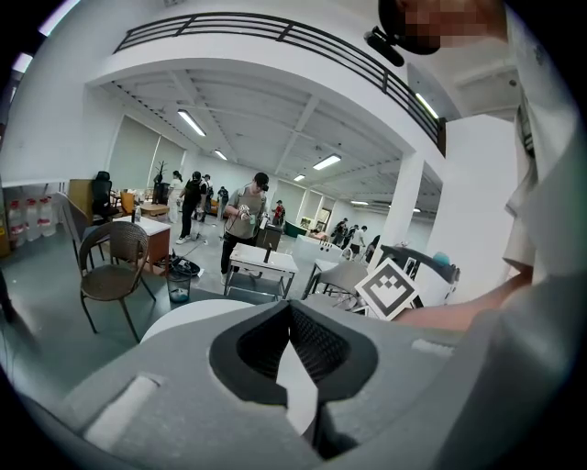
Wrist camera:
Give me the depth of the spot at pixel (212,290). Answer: About 67.5 in from the camera.
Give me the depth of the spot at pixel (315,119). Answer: About 74.2 in from the camera.
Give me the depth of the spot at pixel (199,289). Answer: About 50.3 in from the camera.
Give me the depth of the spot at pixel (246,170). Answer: About 191.9 in from the camera.
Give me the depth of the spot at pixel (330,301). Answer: About 42.2 in from the camera.
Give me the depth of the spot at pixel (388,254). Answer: About 43.5 in from the camera.
